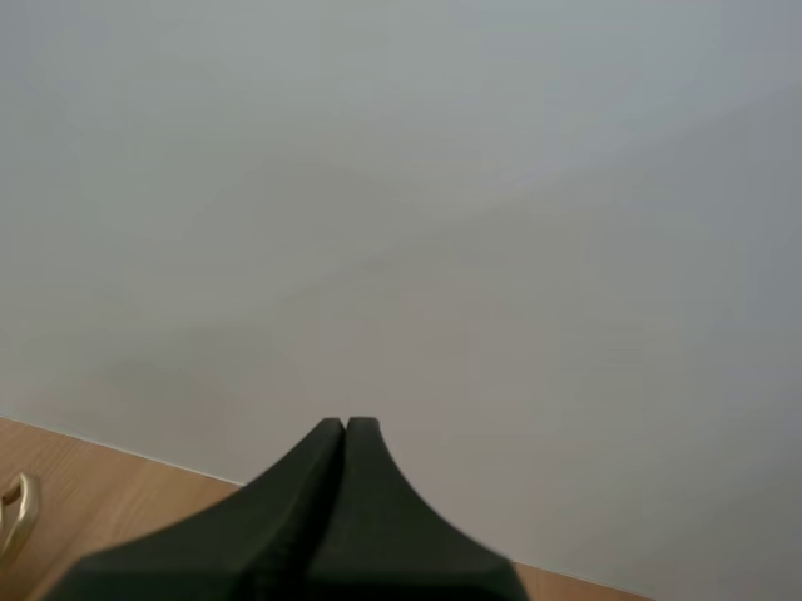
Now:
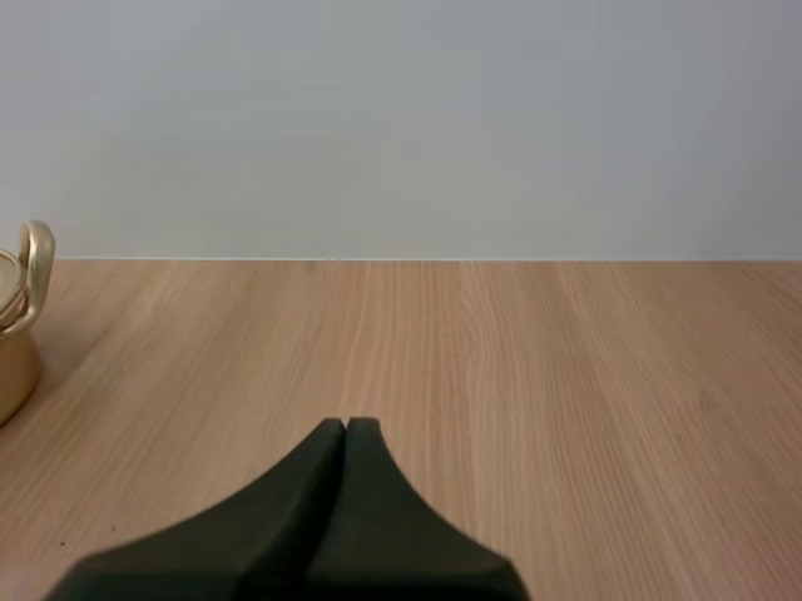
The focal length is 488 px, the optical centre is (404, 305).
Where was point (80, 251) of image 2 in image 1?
[70, 425]
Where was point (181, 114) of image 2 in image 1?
[197, 366]
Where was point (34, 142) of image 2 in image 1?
[61, 345]
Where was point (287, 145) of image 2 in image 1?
[282, 413]
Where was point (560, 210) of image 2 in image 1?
[508, 523]
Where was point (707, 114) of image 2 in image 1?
[647, 494]
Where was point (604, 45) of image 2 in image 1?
[570, 428]
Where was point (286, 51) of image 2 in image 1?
[301, 355]
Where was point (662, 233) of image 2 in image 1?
[594, 562]
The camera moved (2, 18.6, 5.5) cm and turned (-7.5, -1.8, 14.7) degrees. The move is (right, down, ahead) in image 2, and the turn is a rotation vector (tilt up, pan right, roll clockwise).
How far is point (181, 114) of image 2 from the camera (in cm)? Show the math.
Match in image 1: (197, 366)
Lens distortion: small
Corrected for the turn = (197, 366) rotated by (7.5, 1.8, -14.7) degrees = (231, 349)
Disparity in y = 349 - 114 = 235 px
Pixels from centre = 349 - 305 = 44 px
Depth = (focal length * move down - pixels from centre * move ahead) / disparity = (488 * 18.6 - 44 * 5.5) / 235 = (9076.8 - 242) / 235 = 8834.8 / 235 = 37.6 cm
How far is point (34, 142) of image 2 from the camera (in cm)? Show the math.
Match in image 1: (61, 345)
Lens distortion: small
Corrected for the turn = (61, 345) rotated by (7.5, 1.8, -14.7) degrees = (100, 362)
Disparity in y = 362 - 142 = 220 px
Pixels from centre = 362 - 305 = 57 px
Depth = (focal length * move down - pixels from centre * move ahead) / disparity = (488 * 18.6 - 57 * 5.5) / 220 = (9076.8 - 313.5) / 220 = 8763.3 / 220 = 39.8 cm
